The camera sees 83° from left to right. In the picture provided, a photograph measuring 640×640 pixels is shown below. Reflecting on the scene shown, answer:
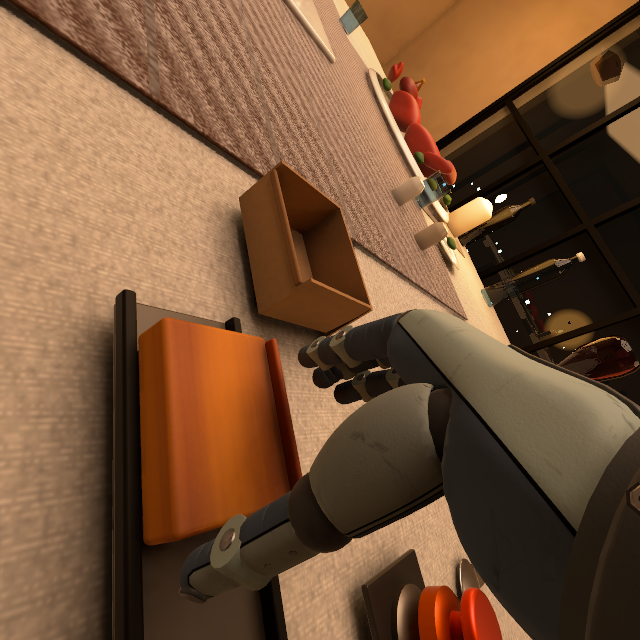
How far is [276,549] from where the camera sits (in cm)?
8.9

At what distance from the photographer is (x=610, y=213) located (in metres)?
2.690

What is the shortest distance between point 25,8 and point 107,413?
0.267 m

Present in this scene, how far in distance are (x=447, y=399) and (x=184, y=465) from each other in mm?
109

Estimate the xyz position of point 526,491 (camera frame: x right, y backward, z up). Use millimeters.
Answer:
(31, -54, -26)

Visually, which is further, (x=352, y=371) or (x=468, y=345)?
(x=352, y=371)

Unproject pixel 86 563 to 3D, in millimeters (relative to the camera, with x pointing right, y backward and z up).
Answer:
(-95, -147, -99)

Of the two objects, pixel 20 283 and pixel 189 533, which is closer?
pixel 189 533

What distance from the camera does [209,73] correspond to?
396 millimetres

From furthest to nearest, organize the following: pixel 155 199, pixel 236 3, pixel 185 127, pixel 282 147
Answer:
1. pixel 236 3
2. pixel 282 147
3. pixel 185 127
4. pixel 155 199

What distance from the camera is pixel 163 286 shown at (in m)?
0.236

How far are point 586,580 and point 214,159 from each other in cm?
38.1

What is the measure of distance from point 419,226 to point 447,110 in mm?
3476

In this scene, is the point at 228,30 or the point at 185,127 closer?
the point at 185,127

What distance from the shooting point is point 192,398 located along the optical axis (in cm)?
15.5

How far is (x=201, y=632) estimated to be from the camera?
151mm

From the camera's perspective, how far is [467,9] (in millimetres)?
3842

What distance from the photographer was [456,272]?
4.243 feet

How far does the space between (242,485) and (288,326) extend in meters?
0.185

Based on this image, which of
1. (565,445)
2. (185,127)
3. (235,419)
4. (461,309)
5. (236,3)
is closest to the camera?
(565,445)

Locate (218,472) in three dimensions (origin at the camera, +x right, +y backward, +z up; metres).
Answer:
(-0.042, -0.150, -0.064)

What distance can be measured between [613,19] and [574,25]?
12.48 inches

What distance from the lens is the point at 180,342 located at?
0.531 ft
